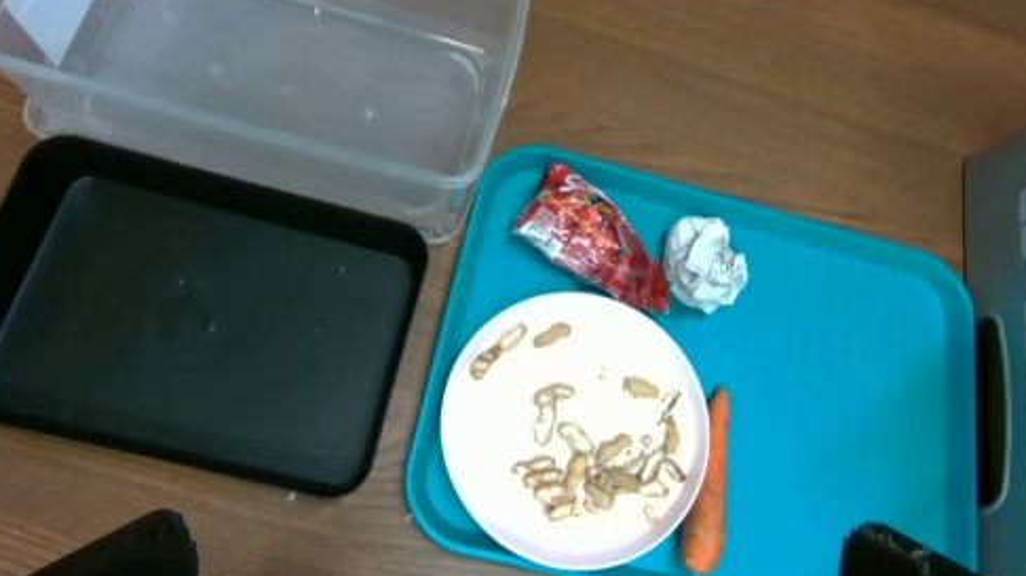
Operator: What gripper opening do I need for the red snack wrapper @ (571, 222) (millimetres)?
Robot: 54 millimetres
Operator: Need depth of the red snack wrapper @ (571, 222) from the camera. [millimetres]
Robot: 509 millimetres
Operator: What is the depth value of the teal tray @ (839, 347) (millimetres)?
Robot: 537 millimetres
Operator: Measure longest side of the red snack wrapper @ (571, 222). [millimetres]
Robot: 118 millimetres
